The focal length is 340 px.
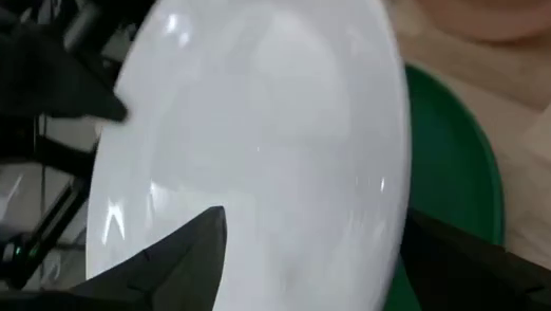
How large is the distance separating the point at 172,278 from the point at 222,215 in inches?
1.35

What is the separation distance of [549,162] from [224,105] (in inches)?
7.29

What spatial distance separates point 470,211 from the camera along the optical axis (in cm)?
20.2

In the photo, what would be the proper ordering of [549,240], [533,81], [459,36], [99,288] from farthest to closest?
[459,36], [533,81], [549,240], [99,288]

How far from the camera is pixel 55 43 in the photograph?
21.4cm

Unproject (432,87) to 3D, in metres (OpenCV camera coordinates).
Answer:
(0.108, -0.047, 0.233)

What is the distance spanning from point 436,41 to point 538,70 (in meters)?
0.08

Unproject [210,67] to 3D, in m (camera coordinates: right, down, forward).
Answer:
(-0.035, -0.047, 0.184)

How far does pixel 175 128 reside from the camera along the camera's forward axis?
0.20 m

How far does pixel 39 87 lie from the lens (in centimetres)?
21.5

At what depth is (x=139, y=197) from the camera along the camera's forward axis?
0.695 ft

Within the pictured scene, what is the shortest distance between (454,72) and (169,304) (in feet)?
0.84

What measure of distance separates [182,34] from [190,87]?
2.8cm

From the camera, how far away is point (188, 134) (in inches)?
7.82

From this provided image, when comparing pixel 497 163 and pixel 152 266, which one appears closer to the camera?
pixel 152 266

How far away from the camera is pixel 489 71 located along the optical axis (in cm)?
23.2

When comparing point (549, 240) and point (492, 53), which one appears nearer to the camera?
point (549, 240)

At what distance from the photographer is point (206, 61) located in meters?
0.18

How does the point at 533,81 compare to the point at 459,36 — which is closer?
the point at 533,81

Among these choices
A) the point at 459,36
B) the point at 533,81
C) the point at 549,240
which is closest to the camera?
the point at 549,240

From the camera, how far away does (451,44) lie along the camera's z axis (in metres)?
0.26

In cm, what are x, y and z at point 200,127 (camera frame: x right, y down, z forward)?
(-4.2, -1.6, 19.3)

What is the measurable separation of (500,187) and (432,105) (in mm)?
71
